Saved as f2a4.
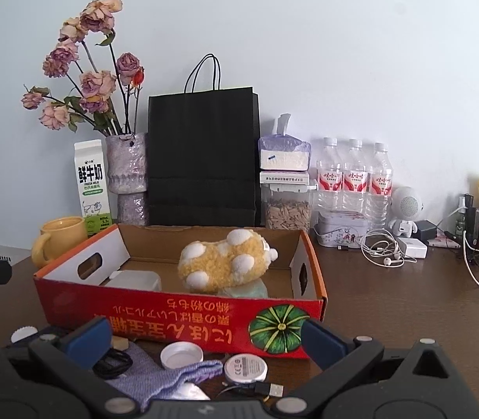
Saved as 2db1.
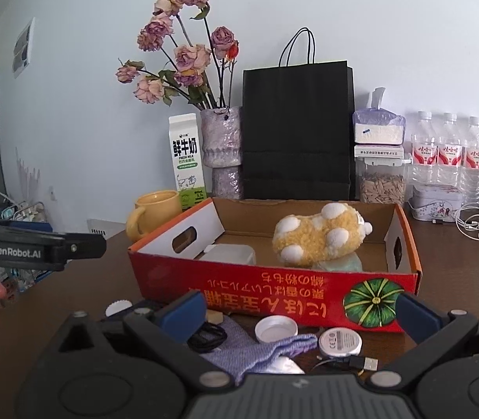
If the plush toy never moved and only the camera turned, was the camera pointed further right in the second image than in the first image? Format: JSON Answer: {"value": "no"}
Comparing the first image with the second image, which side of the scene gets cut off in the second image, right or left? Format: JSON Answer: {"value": "right"}
